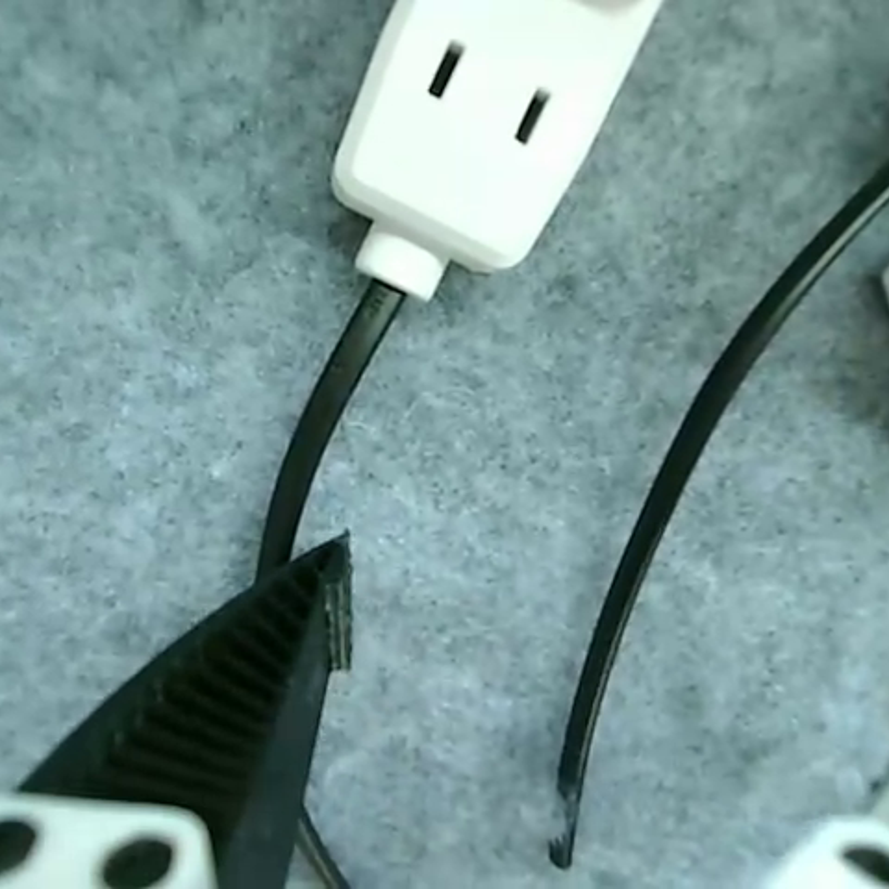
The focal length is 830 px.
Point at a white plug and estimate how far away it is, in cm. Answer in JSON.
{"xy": [484, 102], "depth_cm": 10.1}
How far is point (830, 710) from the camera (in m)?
0.146
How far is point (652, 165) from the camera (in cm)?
12.5
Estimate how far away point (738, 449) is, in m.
0.135
